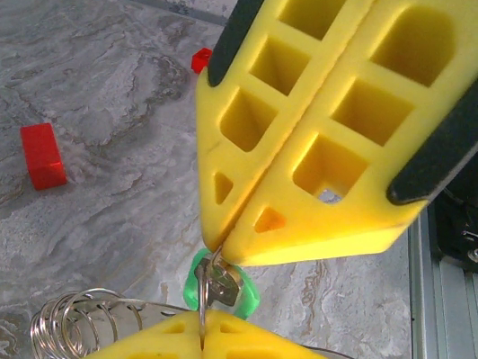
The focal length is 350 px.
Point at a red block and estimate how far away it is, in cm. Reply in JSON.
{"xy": [45, 166], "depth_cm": 31.6}
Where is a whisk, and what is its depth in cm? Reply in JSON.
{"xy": [77, 324], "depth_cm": 27.3}
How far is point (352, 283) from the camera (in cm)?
30.6
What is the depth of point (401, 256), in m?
0.33
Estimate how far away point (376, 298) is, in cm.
30.0
